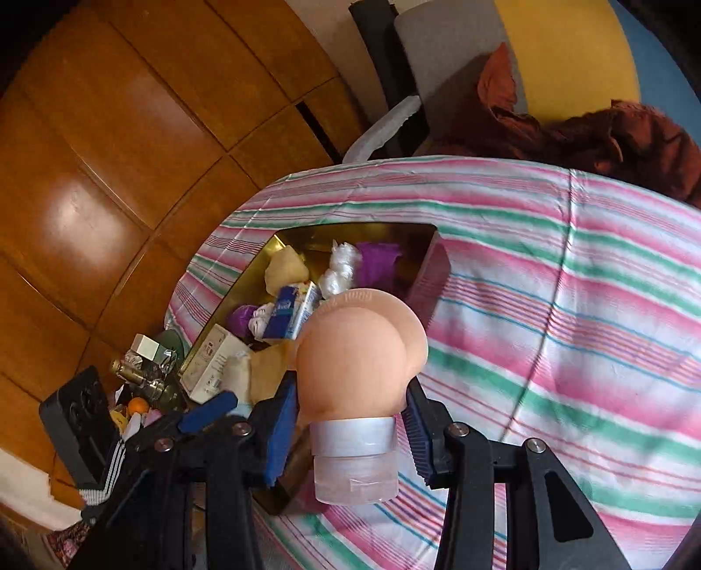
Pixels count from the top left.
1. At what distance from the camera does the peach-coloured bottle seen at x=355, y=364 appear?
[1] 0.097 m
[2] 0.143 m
[1] 0.097 m
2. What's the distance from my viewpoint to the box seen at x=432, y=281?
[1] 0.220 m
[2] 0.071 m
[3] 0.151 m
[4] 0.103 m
[1] 0.220 m
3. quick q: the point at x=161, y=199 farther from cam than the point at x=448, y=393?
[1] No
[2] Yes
[2] Yes
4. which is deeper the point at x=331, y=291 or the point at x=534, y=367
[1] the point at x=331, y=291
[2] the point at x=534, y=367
[1] the point at x=331, y=291
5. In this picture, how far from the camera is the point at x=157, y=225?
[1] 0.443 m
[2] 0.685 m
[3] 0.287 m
[2] 0.685 m
